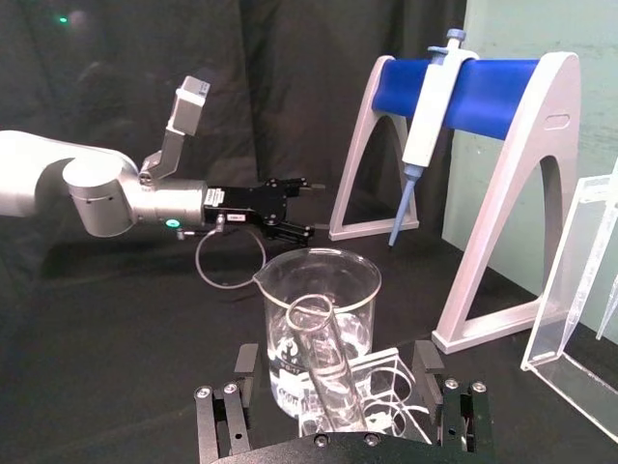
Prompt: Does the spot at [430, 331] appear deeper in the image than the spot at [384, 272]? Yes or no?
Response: No

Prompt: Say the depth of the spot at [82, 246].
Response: Approximately 59.9 cm.

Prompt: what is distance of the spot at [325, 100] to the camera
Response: I'd estimate 87.3 cm.

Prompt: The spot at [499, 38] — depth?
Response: Estimated at 78.8 cm.

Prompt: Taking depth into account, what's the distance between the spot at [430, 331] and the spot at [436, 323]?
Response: About 1.8 cm.

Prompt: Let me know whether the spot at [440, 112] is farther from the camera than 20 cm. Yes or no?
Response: Yes

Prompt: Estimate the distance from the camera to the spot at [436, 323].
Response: That's 44.0 cm.

